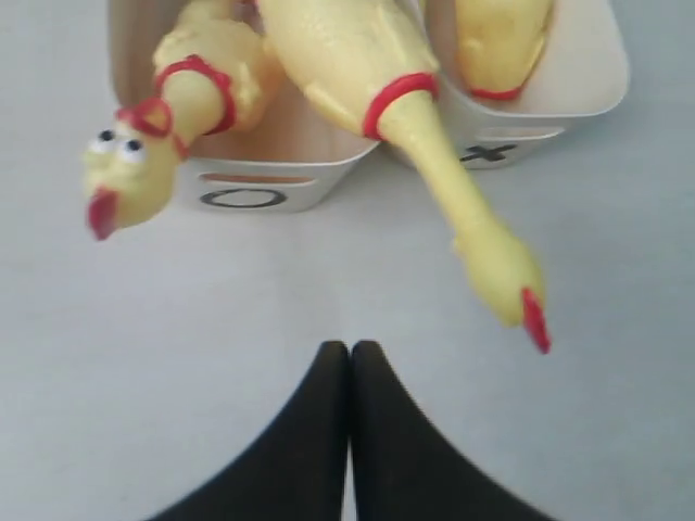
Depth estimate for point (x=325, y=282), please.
472 millimeters
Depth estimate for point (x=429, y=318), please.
493 millimeters
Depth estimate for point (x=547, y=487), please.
483 millimeters
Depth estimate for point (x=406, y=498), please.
63 millimeters
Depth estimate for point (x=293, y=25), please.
336 millimeters
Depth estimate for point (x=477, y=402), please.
485 millimeters
